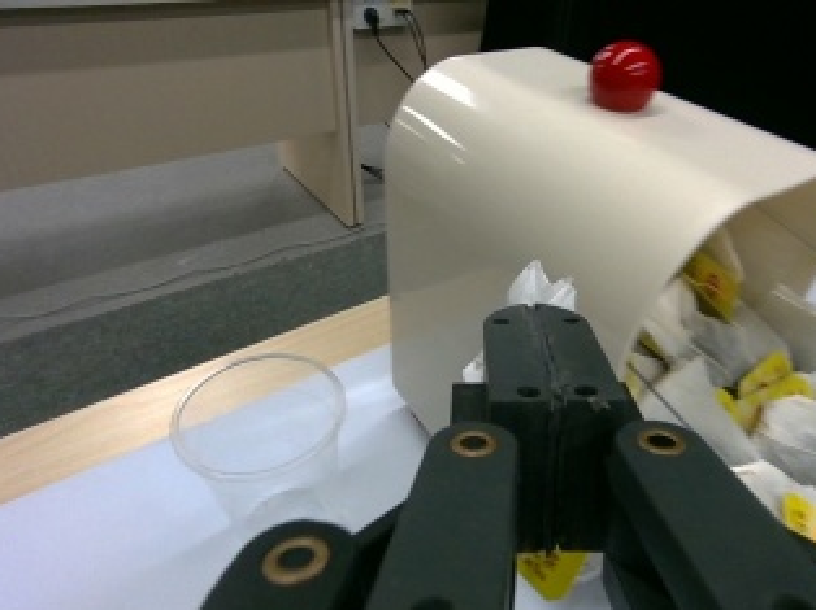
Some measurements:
[request] Width of the red knob please. No need to be exact.
[reply] About 1 inch
